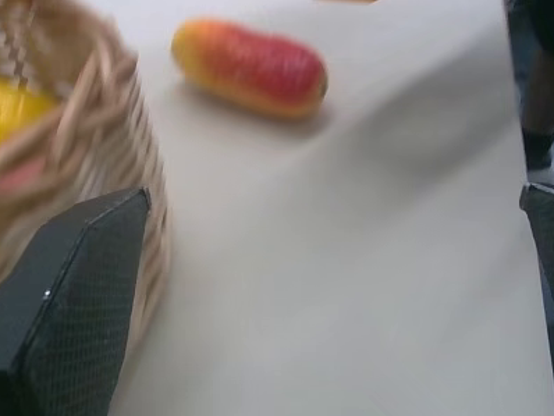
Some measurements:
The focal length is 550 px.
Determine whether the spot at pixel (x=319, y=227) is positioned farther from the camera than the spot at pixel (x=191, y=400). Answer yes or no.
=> Yes.
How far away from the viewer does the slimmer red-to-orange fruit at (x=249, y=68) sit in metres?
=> ~0.316 m.
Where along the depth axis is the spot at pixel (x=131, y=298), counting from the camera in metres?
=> ~0.094 m.
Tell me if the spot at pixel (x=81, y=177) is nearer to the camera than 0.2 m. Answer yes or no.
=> Yes.
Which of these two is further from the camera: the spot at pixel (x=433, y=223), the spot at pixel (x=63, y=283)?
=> The spot at pixel (x=433, y=223).
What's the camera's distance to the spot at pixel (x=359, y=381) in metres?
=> ~0.194 m.
